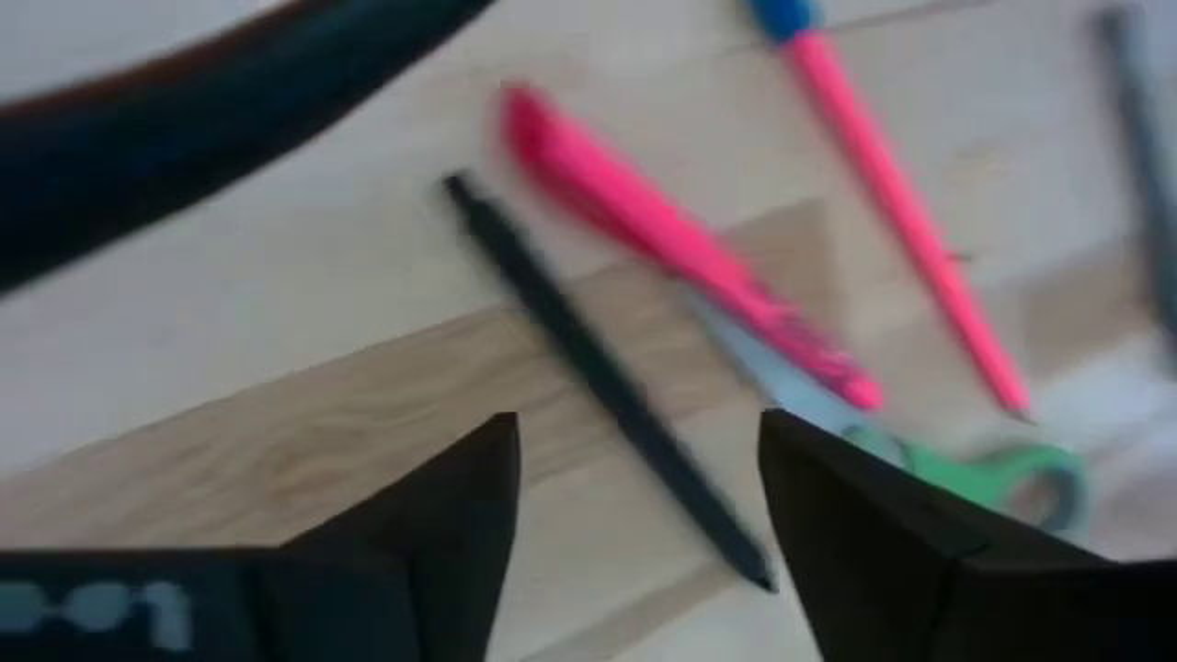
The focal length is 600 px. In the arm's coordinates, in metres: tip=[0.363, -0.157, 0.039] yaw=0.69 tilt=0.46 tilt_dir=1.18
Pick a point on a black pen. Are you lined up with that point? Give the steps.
Black pen: pixel (607, 398)
Where the gripper would land: (562, 390)
Offset right in the image ~ 0.010 m
Offset up in the image ~ -0.002 m
Image right, in the arm's axes = (cos(yaw), sin(yaw)) = (cos(0.69), sin(0.69)) = (0.771, 0.637)
Image up, in the arm's axes = (-sin(yaw), cos(yaw)) = (-0.637, 0.771)
Move = offset right * image right + offset up * image up = 0.010 * (0.771, 0.637) + (-0.002) * (-0.637, 0.771) = (0.009, 0.005) m
Target = tip + move = (0.363, -0.157) + (0.009, 0.005) = (0.372, -0.152) m
Length of the move = sqrt(0.009**2 + 0.005**2) = 0.010 m
Lined up (within 0.02 m)? 0.010 < 0.02, so yes
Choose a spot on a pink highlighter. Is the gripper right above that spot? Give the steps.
Pink highlighter: pixel (672, 239)
Where the gripper would land: (562, 390)
Offset right in the image ~ 0.026 m
Offset up in the image ~ 0.038 m
Image right, in the arm's axes = (cos(yaw), sin(yaw)) = (cos(0.69), sin(0.69)) = (0.771, 0.637)
Image up, in the arm's axes = (-sin(yaw), cos(yaw)) = (-0.637, 0.771)
Move = offset right * image right + offset up * image up = 0.026 * (0.771, 0.637) + 0.038 * (-0.637, 0.771) = (-0.004, 0.046) m
Target = tip + move = (0.363, -0.157) + (-0.004, 0.046) = (0.359, -0.111) m
Length of the move = sqrt((-0.004)**2 + 0.046**2) = 0.046 m
Lined up (within 0.02 m)? 0.046 >= 0.02, so no
